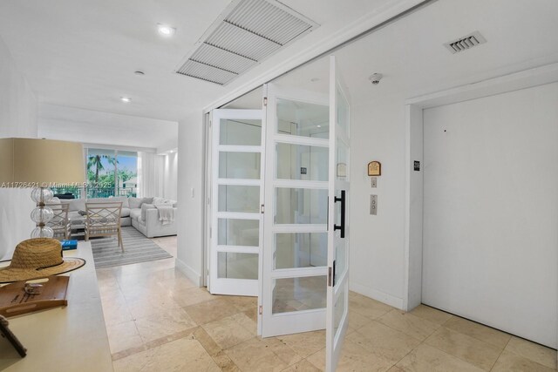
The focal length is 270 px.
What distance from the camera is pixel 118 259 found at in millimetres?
4656

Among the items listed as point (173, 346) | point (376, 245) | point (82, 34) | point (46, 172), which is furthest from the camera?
point (376, 245)

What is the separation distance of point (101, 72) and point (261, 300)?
2.54 metres

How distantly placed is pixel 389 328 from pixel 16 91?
3901mm

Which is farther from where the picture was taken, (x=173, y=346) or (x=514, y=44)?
(x=173, y=346)

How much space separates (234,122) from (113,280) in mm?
2713

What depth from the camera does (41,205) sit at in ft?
5.86

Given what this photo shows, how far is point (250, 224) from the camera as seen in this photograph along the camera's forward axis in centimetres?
326

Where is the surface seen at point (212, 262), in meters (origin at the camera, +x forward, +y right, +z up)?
(3.30, -0.82, -0.94)

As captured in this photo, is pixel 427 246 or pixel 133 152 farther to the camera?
pixel 133 152

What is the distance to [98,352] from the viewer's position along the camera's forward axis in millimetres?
897

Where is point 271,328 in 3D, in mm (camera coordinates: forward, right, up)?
(2373, -66, -1265)

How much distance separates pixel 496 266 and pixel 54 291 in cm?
338

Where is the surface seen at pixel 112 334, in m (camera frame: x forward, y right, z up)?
(2.36, -1.47, -1.31)

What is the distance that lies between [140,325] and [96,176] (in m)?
8.53

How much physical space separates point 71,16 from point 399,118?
9.55 feet

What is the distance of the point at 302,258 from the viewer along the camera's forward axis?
2.48 m

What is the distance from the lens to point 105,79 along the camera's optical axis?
2.64 m

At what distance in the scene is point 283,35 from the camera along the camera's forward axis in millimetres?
1801

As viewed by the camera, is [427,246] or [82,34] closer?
[82,34]

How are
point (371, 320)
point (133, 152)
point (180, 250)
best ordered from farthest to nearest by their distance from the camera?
1. point (133, 152)
2. point (180, 250)
3. point (371, 320)

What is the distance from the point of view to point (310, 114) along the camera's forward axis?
2.52 meters

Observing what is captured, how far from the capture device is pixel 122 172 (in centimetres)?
967
